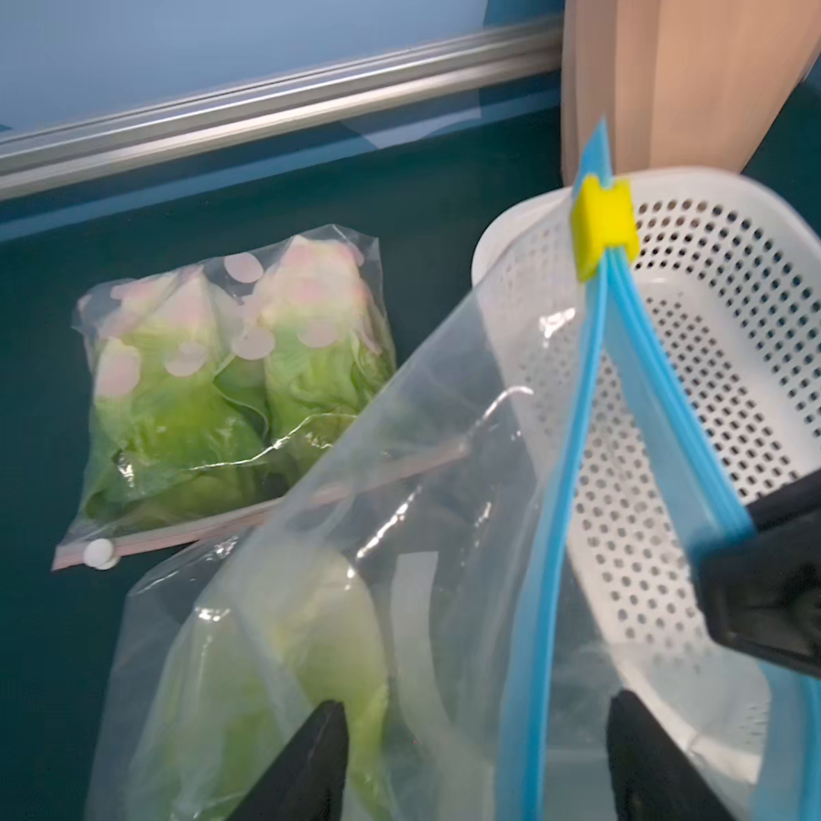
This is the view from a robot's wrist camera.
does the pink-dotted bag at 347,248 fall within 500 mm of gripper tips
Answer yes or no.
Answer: Yes.
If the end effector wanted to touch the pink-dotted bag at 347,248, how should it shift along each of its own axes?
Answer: Left: 91 mm; up: 57 mm; forward: 294 mm.
